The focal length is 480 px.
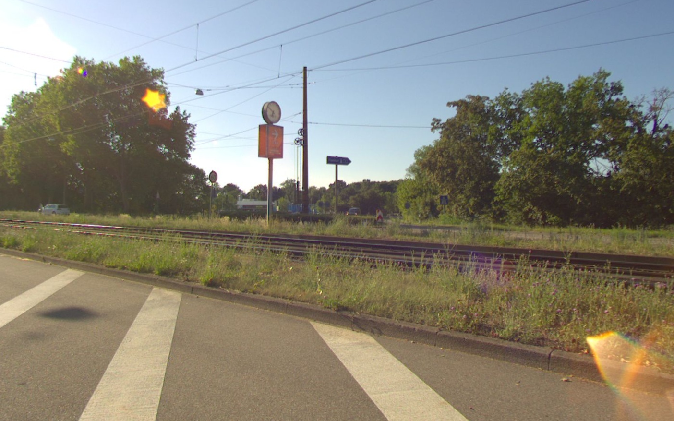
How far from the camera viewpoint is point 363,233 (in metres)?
15.7

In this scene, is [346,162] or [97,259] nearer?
[97,259]

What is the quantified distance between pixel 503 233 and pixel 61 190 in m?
74.4

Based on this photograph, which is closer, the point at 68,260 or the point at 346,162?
the point at 68,260

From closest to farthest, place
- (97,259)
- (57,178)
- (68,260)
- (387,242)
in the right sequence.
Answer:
(97,259) < (68,260) < (387,242) < (57,178)

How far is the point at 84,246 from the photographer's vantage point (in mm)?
10195

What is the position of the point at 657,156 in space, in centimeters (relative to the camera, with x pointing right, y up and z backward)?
(1938, 320, -2981)

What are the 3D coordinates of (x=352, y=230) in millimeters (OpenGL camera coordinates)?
(491, -664, -16283)

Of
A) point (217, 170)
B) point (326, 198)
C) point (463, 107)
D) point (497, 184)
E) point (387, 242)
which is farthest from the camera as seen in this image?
point (326, 198)

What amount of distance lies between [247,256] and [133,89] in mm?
50235

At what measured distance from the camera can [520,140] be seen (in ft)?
142

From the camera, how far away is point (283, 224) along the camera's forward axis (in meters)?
19.5

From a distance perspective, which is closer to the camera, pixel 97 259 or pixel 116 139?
pixel 97 259

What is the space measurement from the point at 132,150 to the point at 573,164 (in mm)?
49656

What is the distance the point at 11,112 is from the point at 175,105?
110ft

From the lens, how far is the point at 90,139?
5096 centimetres

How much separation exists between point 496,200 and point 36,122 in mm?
53140

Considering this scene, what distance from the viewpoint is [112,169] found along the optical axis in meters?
59.2

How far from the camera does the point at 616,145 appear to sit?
1288 inches

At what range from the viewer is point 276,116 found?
20170 mm

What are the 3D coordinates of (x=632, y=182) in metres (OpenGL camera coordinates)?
(18.70, 1.73, -31.17)

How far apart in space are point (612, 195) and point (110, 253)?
33270 mm

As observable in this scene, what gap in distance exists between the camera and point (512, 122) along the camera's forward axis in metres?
42.1
